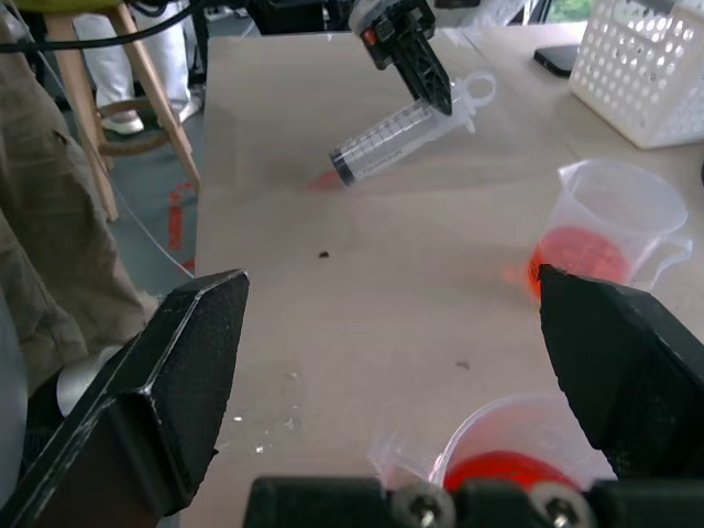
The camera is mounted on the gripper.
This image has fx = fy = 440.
Quick one: how much further out is the spot at 426,403 than the spot at 681,374?
A) 13.4 cm
B) 19.1 cm
Answer: B
Do you think the spot at 213,426 or the spot at 622,152 is closer to the camera?
A) the spot at 213,426
B) the spot at 622,152
Answer: A
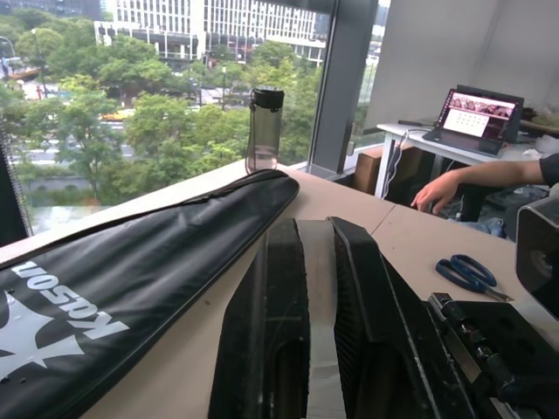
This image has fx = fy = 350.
Quick one: how much further out is the spot at 49,282 than the spot at 293,224?
A) 23.0 cm
B) 7.1 cm
C) 41.4 cm
D) 12.8 cm
Answer: A
Do you think the spot at 87,290 or the spot at 544,356 is closer to the camera?
A) the spot at 544,356
B) the spot at 87,290
Answer: A
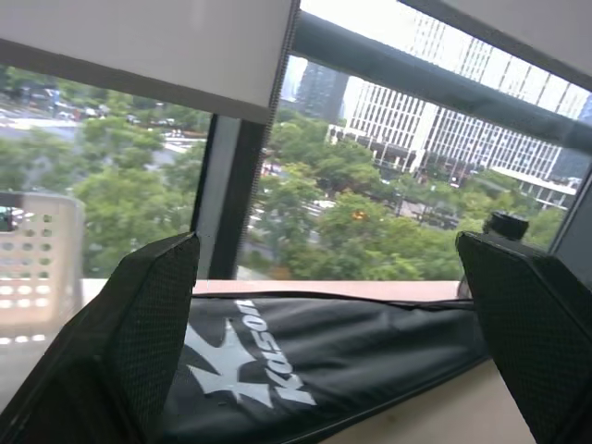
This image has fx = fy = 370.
Quick one: how much further out is the spot at 225,334 than the spot at 532,331?
A) 3.0 cm
B) 12.7 cm
C) 26.0 cm
D) 6.2 cm
Answer: C
Do you think the spot at 422,404 or the spot at 224,199 is closer to the camera?
A) the spot at 422,404
B) the spot at 224,199
Answer: A
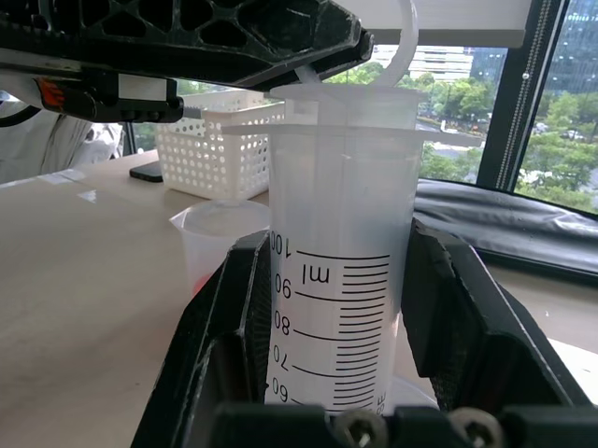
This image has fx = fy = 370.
Do you think the spot at 397,70 or the spot at 496,167 is closer to the camera?
A) the spot at 397,70
B) the spot at 496,167
Answer: A
